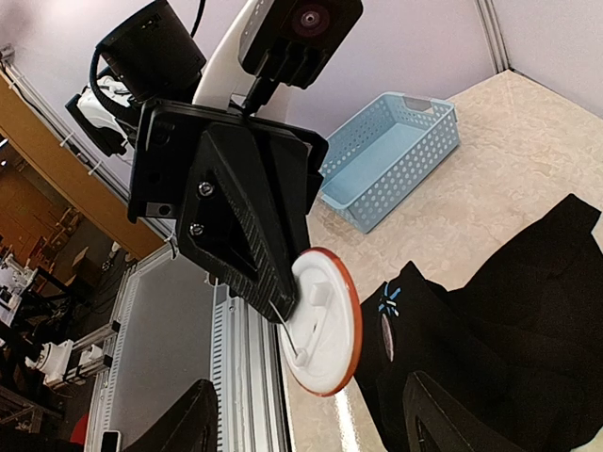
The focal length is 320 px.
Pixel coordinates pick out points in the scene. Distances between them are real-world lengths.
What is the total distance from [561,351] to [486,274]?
0.151 m

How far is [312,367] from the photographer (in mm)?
85

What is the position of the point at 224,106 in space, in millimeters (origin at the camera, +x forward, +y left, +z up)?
(150, 40, 60)

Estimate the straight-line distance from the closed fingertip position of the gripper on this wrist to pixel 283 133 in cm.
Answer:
11.0

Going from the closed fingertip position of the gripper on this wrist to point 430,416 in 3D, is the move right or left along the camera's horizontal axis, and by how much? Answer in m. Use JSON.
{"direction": "right", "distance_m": 0.033}

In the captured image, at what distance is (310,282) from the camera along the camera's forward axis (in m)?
0.092

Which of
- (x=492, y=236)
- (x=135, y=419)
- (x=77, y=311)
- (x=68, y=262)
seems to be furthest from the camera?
(x=68, y=262)

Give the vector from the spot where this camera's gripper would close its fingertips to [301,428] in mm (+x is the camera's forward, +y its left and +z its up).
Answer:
(276, 5, -216)

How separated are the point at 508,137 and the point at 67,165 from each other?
5.634 feet

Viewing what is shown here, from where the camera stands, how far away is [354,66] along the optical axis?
0.651 m

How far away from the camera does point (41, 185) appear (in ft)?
13.087

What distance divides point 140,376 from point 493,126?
0.904m

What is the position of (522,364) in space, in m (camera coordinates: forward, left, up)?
(0.238, -0.209, -0.132)

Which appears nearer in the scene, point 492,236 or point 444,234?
point 492,236

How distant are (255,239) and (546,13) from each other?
703 millimetres

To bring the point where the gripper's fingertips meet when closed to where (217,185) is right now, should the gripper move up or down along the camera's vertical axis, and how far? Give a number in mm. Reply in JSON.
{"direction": "up", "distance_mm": 70}

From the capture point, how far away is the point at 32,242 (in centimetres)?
366.0

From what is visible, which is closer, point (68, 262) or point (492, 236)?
point (492, 236)

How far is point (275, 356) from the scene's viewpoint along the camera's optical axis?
469 mm

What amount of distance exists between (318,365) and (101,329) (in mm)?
949

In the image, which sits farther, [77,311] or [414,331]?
[77,311]

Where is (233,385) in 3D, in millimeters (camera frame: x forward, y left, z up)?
(468, 114, -257)

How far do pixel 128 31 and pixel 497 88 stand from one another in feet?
2.465

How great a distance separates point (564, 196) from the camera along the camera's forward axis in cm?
37.0

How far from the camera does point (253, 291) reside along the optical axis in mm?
109

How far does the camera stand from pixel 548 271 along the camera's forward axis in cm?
31.0

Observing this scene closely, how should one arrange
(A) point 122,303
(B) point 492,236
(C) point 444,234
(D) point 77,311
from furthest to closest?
(D) point 77,311 → (A) point 122,303 → (C) point 444,234 → (B) point 492,236
